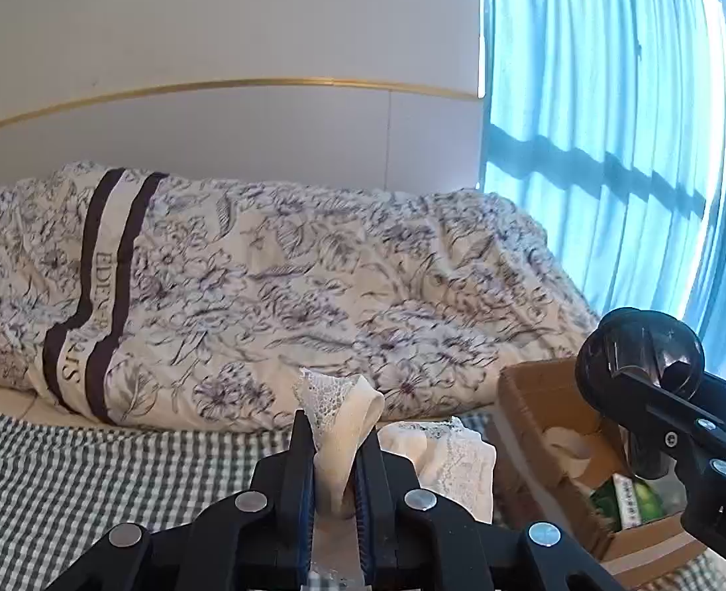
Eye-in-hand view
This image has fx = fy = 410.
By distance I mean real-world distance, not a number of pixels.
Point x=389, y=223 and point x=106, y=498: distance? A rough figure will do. approximately 725 mm
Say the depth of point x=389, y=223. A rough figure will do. approximately 860 mm
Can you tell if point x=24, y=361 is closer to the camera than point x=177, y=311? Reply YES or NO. YES
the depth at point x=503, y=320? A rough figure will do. approximately 688 mm
